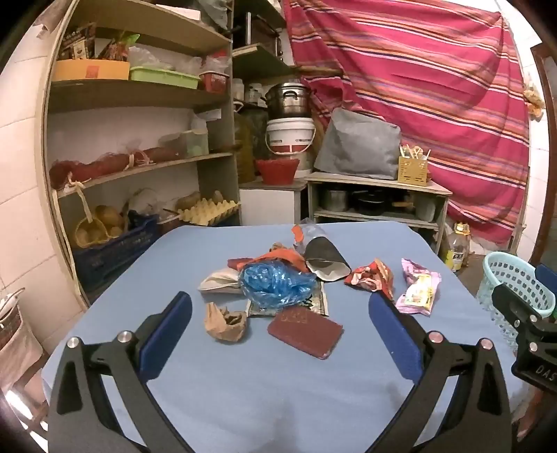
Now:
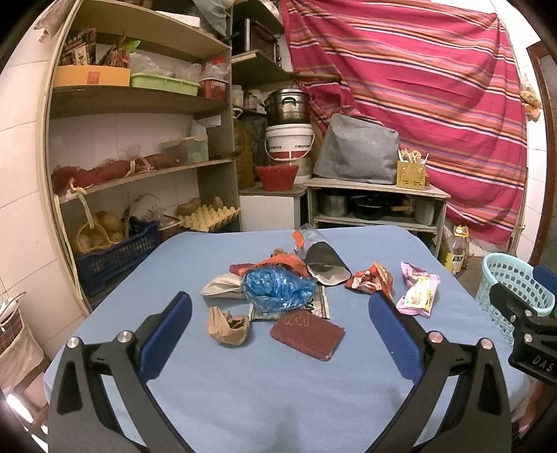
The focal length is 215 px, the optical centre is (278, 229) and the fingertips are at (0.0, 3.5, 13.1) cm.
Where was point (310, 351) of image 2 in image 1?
[308, 348]
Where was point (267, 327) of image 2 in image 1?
[265, 323]
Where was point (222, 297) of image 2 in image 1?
[219, 292]
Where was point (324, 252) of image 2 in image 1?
[324, 247]
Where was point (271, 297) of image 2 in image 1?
[269, 293]
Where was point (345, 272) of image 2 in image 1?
[345, 268]
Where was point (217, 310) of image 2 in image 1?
[213, 306]
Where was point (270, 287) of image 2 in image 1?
[268, 283]
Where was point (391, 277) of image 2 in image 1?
[391, 274]
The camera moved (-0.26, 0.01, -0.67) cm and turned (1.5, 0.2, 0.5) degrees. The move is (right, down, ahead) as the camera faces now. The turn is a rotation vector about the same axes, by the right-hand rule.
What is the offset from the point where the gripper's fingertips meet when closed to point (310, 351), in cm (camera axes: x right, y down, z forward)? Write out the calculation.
Match in image 1: (308, 348)
Lens distortion: too large to triangulate
Depth by eye ~ 22.4 cm
Right of the camera ~ 3.8 cm
Down from the camera ~ 14.5 cm
From the fingertips = (right, down, depth) - fingertips = (3.8, 14.5, 22.4) - (0.0, 3.5, 13.1) = (3.8, 11.0, 9.3) cm
Between the fingers? no
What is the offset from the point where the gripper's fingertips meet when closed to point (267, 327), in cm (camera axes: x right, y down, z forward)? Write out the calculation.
Match in image 1: (265, 323)
Lens distortion: small
With the camera's turn undone = (265, 323) rotated by (-1.5, -0.2, -0.5) degrees = (265, 330)
Disparity in y = 330 - 327 = 3 px, too small to triangulate
Depth by eye ~ 28.1 cm
Right of the camera ~ -1.5 cm
Down from the camera ~ 13.8 cm
From the fingertips = (right, down, depth) - fingertips = (-1.5, 13.8, 28.1) - (0.0, 3.5, 13.1) = (-1.5, 10.3, 15.0) cm
Between the fingers? no
